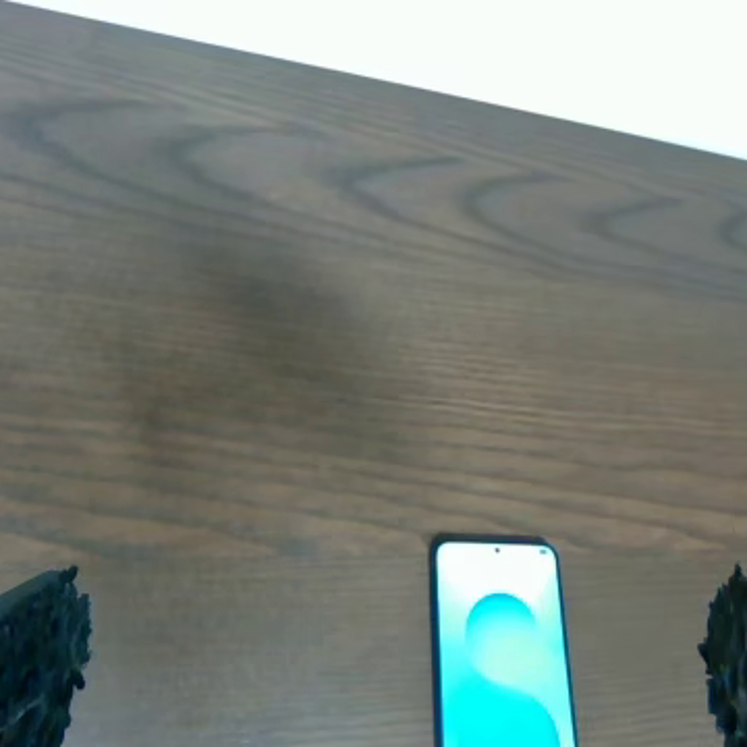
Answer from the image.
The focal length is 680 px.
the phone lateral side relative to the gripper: right
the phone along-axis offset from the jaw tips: 20 centimeters
